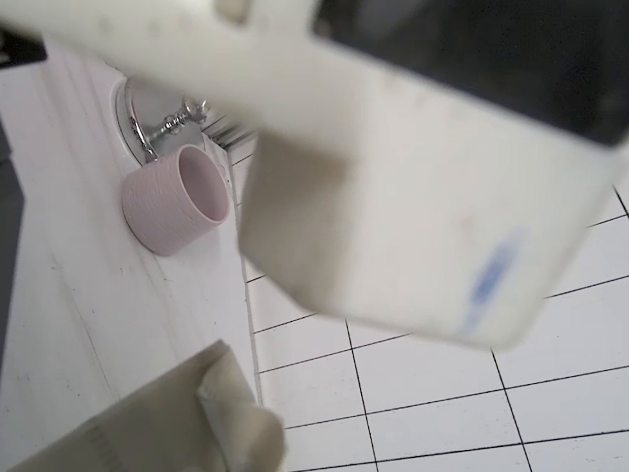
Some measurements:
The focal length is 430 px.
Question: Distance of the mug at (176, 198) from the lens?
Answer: Maybe 461 mm.

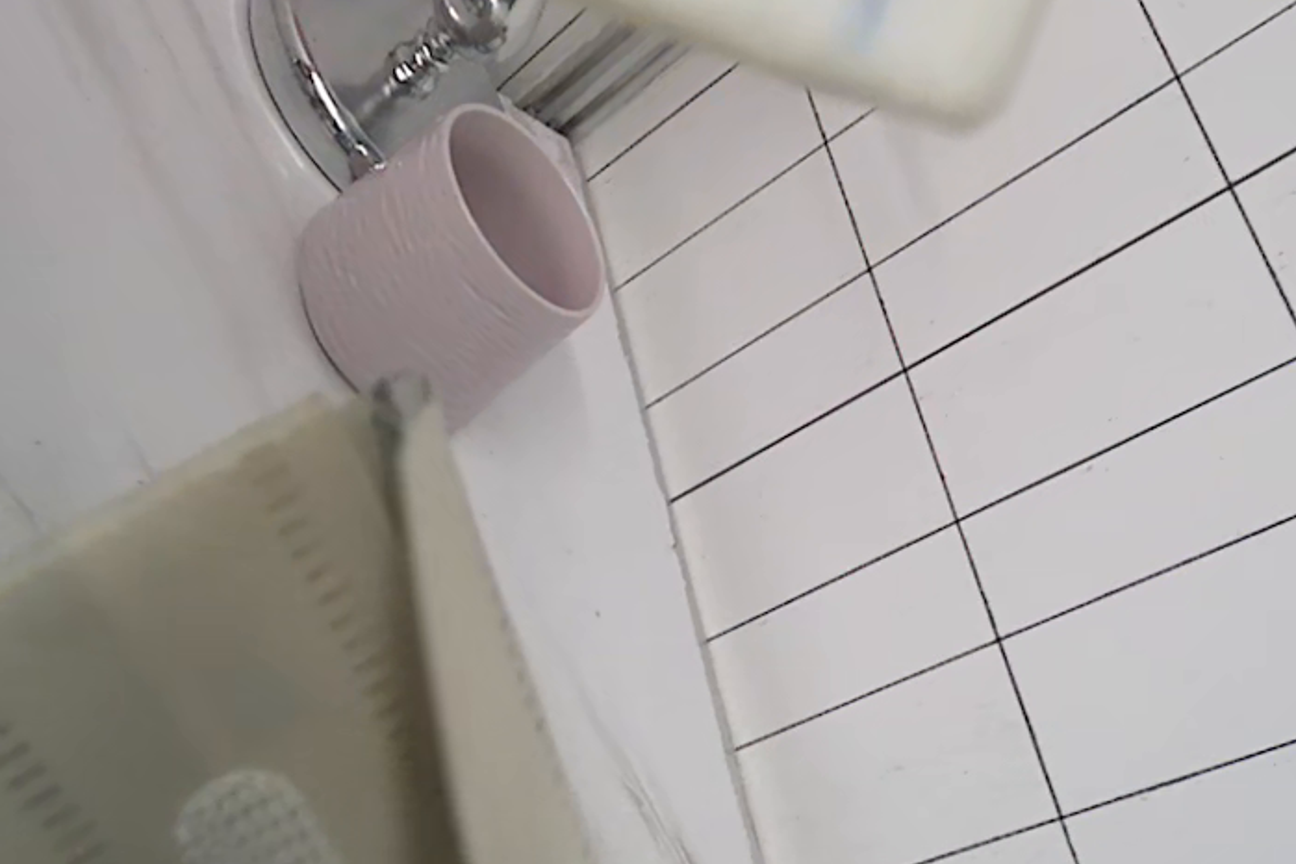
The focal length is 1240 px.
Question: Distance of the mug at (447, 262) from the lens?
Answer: Maybe 463 mm.

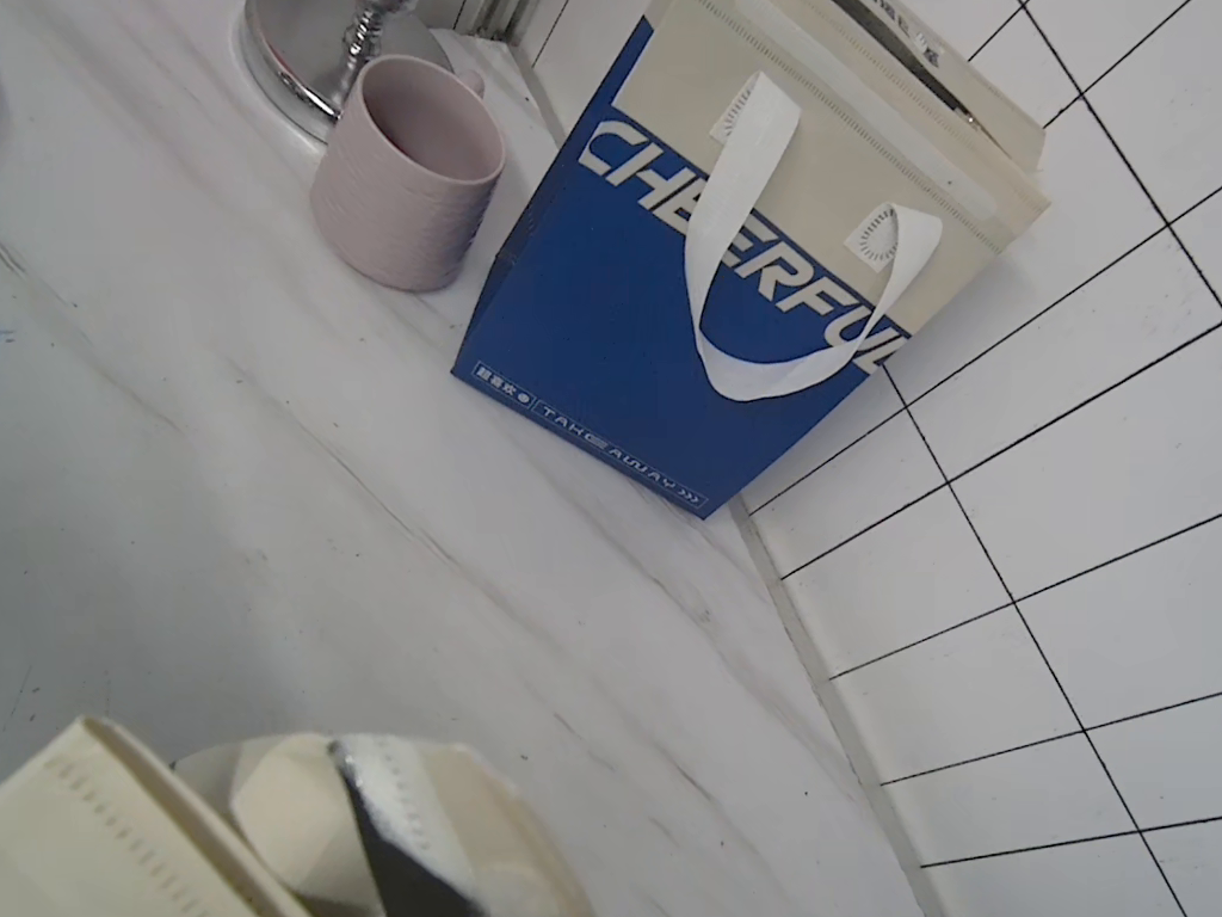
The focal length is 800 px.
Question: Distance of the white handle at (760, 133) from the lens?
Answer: Maybe 359 mm.

